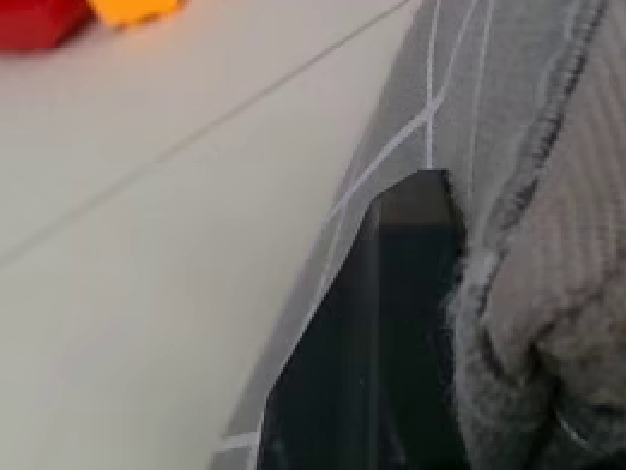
Which is closest to the camera between pixel (154, 214) and pixel (428, 320)?
[a] pixel (154, 214)
[b] pixel (428, 320)
Answer: [b] pixel (428, 320)
What's the distance to pixel (123, 195) from the camera position?
[a] 17.9in
[b] 10.7in
Answer: [b] 10.7in
From this vantage point, how far off is pixel (567, 413)?
[a] 2.4in
[b] 4.5in
[c] 1.3in
Answer: [a] 2.4in
